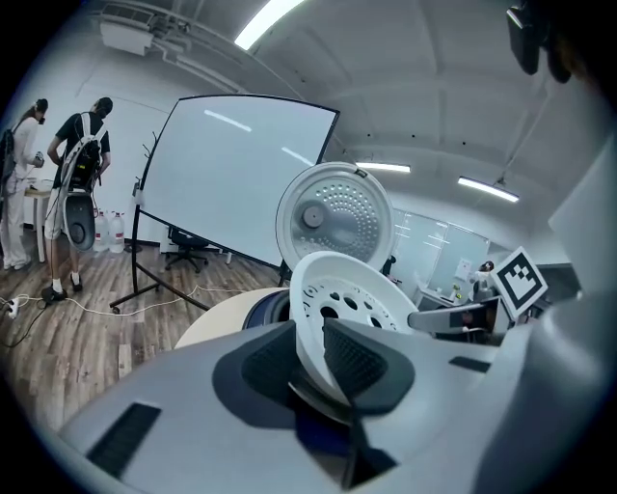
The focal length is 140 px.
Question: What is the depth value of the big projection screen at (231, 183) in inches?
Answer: 25.5in

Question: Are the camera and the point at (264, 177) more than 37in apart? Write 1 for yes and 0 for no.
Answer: 0

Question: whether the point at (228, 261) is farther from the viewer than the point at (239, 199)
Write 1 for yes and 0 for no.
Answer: 1

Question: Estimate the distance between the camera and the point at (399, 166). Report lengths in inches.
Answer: 92.7in

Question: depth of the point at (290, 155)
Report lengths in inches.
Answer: 24.6in

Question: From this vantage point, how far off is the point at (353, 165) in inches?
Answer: 10.5in

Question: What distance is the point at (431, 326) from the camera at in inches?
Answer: 5.4in

